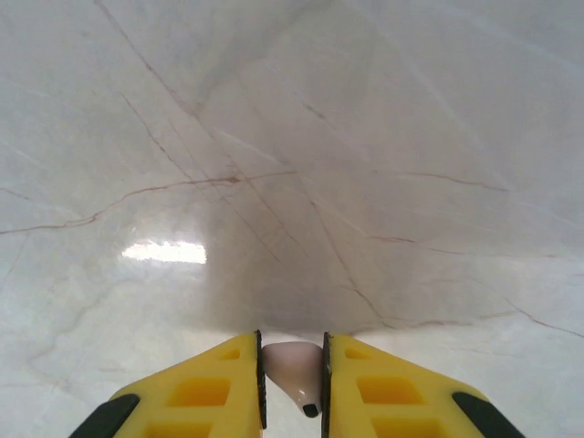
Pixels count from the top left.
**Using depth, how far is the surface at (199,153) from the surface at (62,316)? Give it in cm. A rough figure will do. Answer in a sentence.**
A string stretched from the surface at (199,153) to the surface at (62,316) would measure 6cm.

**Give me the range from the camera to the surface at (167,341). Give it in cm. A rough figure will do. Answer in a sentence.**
The surface at (167,341) has a depth from the camera of 10cm.

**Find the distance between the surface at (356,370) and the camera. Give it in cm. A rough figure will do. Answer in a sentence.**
The surface at (356,370) is at a depth of 7cm.

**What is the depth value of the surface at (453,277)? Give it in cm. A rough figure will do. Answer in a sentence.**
The surface at (453,277) appears at a camera distance of 9cm.

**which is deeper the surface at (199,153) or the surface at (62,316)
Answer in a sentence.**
Seen from the camera, of the surface at (199,153) and the surface at (62,316) the further one is the surface at (62,316).

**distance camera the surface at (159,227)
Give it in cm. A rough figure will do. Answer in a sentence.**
The scene depth at the surface at (159,227) is 9cm.

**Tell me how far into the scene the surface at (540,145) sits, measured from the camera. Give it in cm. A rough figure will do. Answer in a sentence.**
Judging by eye, the surface at (540,145) is 8cm from the camera.

